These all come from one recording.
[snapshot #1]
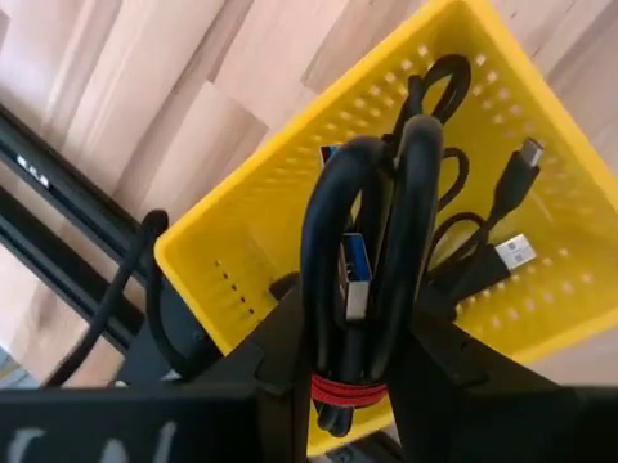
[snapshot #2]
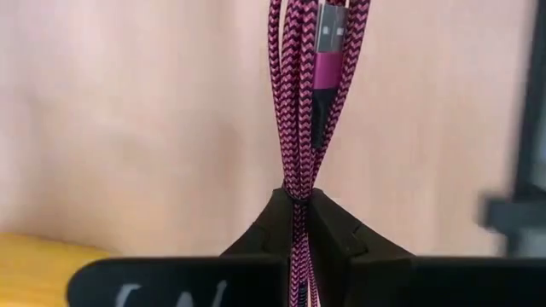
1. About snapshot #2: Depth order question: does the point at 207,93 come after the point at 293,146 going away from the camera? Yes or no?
yes
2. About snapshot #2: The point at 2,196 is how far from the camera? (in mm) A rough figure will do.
176 mm
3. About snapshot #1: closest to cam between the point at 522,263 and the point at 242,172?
the point at 242,172
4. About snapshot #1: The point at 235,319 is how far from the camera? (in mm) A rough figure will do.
186 mm
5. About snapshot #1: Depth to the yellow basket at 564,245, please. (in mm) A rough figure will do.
170 mm
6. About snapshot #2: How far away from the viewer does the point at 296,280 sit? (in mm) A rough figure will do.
96 mm
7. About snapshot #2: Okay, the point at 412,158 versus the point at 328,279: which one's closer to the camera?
the point at 328,279
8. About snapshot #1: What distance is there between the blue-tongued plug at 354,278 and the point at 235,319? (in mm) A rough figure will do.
121 mm
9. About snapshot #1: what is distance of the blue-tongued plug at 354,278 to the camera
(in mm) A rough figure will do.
77 mm
